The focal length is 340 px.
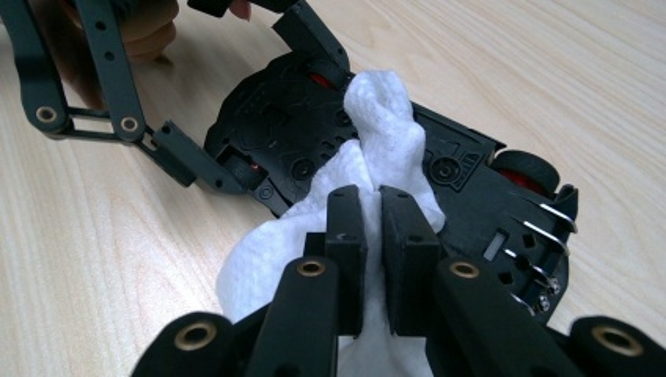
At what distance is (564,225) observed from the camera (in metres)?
0.110

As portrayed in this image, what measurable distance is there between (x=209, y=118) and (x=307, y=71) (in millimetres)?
63

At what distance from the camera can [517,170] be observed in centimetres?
12.0

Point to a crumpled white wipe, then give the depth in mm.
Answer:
[385,118], 97 mm

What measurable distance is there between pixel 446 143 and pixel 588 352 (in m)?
0.088

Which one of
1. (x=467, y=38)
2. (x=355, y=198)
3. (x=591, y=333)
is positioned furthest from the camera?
(x=467, y=38)

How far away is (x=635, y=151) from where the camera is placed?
16.9 cm

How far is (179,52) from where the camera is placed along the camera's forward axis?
0.214m

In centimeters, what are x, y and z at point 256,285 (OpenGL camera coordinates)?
(-1.9, -2.5, -8.7)

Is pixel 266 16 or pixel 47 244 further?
pixel 266 16

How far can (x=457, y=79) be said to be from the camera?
19.8 centimetres

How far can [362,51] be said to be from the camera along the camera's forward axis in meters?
0.213

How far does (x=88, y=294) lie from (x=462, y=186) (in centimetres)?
15.0

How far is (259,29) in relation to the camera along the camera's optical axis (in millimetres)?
225

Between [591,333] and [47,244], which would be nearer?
[591,333]

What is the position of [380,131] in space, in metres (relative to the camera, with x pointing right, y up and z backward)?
(0.014, 0.016, -0.097)

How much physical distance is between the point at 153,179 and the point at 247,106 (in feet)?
0.197

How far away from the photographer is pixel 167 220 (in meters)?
0.152
